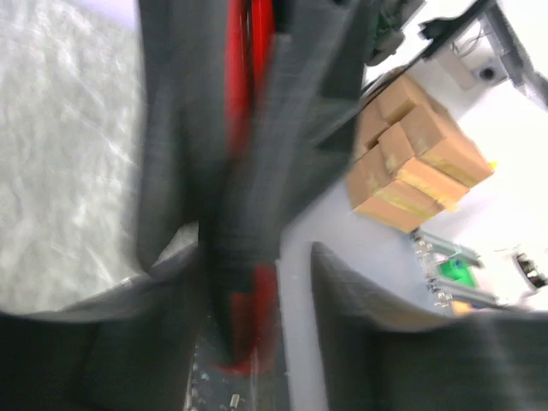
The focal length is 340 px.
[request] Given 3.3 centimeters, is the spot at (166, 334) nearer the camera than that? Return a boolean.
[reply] false
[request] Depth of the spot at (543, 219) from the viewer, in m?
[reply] Approximately 1.090 meters.
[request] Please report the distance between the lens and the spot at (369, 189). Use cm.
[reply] Maybe 63.2 centimeters.
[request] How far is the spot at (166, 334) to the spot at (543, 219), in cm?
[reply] I'd say 136.9 centimeters.
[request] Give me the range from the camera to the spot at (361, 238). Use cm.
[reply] 63.1 centimeters.
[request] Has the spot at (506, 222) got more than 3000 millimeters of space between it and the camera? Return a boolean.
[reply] false
